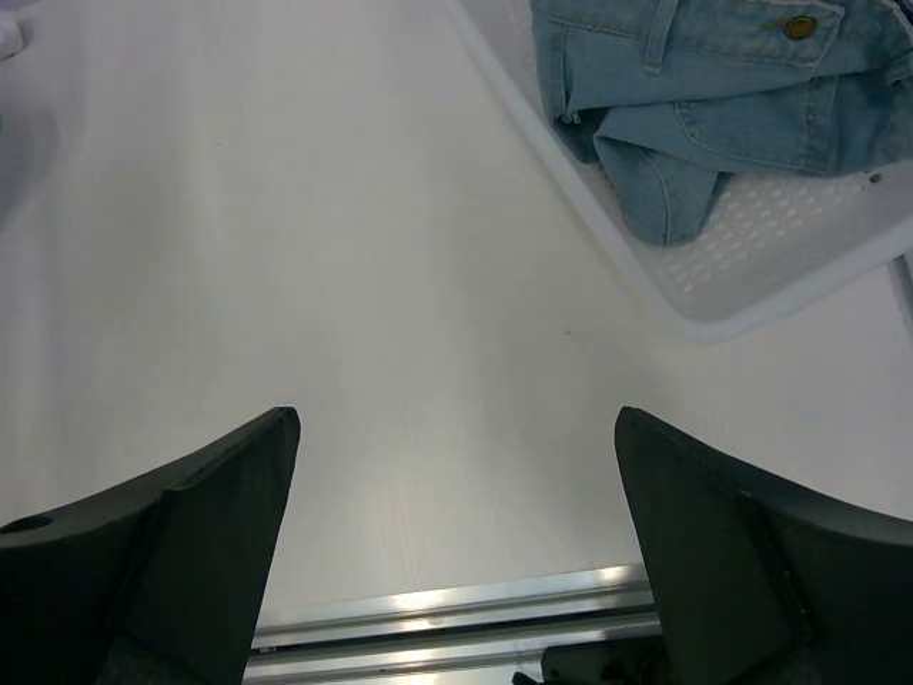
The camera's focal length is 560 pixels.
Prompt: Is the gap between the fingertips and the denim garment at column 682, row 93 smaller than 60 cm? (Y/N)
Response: Y

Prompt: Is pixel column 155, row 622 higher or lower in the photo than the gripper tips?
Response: lower

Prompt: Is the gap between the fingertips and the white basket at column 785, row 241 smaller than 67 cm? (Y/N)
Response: Y

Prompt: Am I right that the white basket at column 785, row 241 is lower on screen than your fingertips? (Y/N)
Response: N

